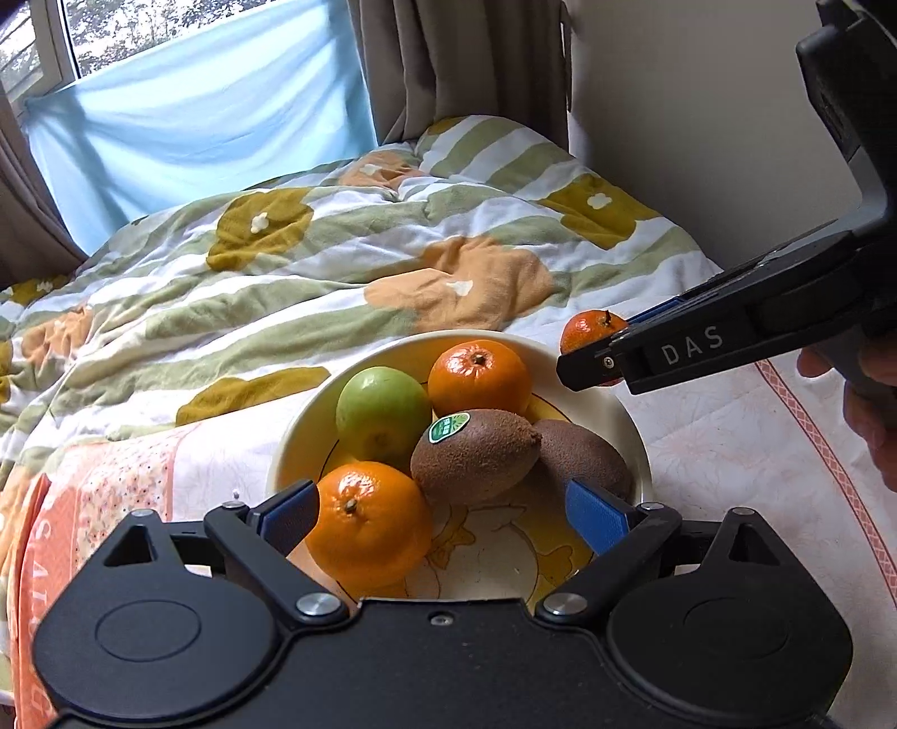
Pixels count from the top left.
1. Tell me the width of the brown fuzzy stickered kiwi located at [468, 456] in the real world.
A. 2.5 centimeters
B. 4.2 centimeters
B
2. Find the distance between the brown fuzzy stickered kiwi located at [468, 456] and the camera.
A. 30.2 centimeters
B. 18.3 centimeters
B
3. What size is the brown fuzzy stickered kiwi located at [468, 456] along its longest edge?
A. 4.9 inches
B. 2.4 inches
B
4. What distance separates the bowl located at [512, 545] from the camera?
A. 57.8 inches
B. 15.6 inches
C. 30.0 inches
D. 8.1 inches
D
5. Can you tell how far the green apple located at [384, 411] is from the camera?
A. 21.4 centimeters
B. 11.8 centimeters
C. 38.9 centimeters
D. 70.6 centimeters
A
